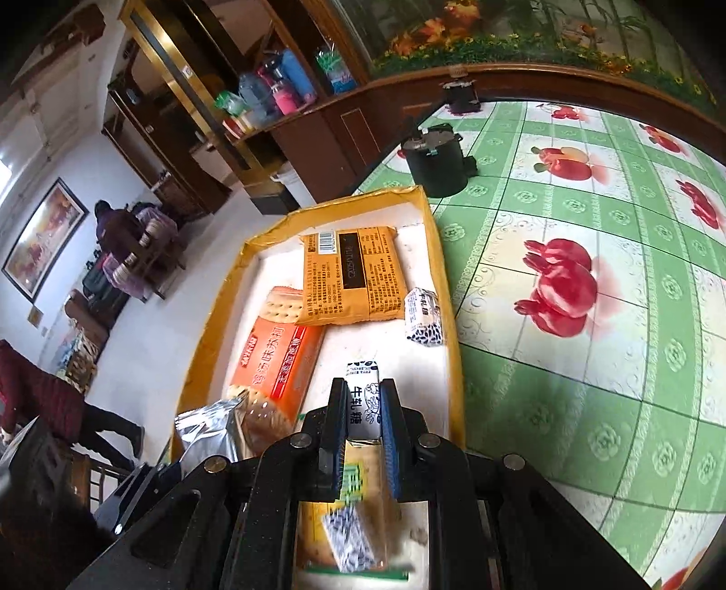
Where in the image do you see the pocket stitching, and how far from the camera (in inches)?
I can't spot any pocket stitching.
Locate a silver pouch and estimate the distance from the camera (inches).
x=211, y=431, 5.3 in
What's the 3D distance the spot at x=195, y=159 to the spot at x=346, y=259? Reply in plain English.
Somewhere around 154.4 in.
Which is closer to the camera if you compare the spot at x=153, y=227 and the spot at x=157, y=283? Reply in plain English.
It's the spot at x=153, y=227.
